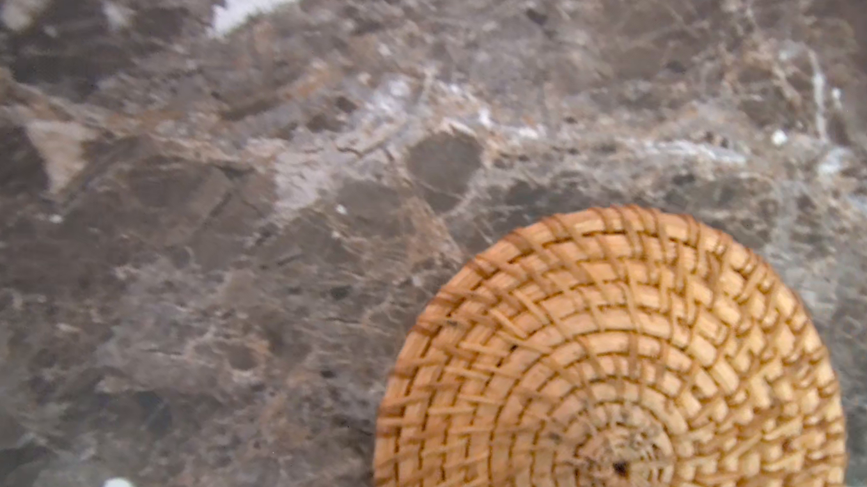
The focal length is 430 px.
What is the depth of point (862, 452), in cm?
10.3
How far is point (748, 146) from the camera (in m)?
0.099
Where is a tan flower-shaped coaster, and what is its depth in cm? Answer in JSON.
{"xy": [612, 380], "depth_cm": 9.4}
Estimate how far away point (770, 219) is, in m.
0.100
